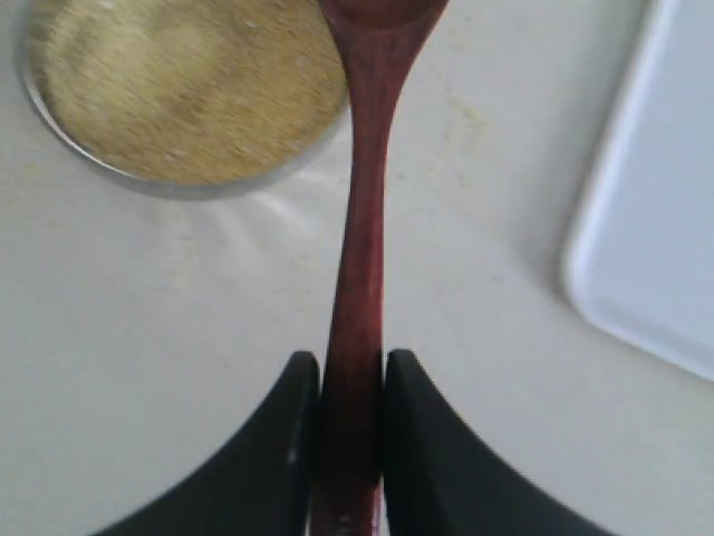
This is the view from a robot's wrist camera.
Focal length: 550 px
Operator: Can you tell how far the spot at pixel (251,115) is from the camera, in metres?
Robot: 0.25 m
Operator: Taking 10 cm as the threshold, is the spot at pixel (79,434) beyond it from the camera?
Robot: yes
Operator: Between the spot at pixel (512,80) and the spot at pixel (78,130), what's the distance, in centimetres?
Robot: 23 cm
